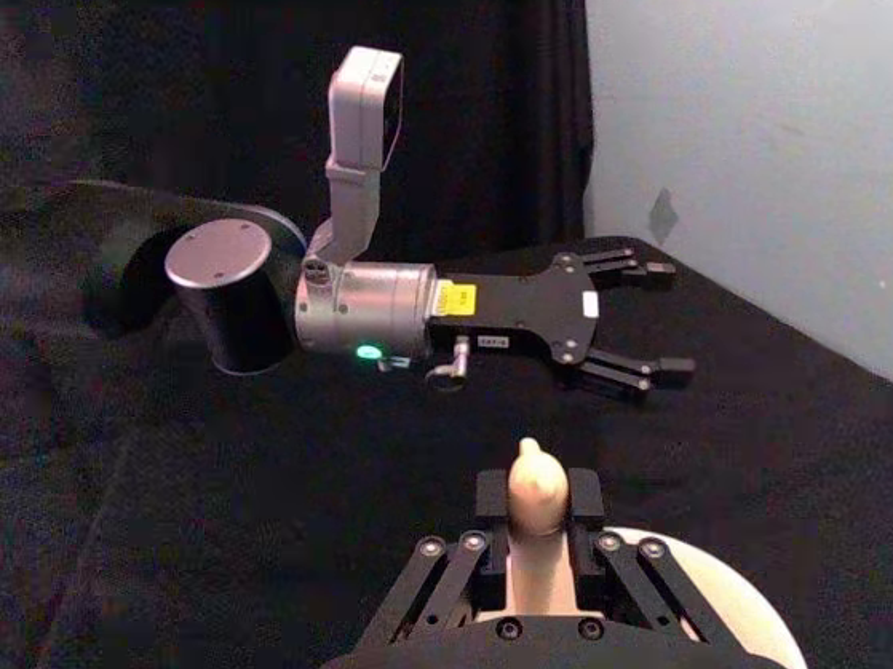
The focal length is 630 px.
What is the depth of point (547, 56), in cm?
92.5
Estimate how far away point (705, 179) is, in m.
0.72
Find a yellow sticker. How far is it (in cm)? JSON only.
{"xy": [456, 297], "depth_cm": 37.2}
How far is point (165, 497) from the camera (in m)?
0.42
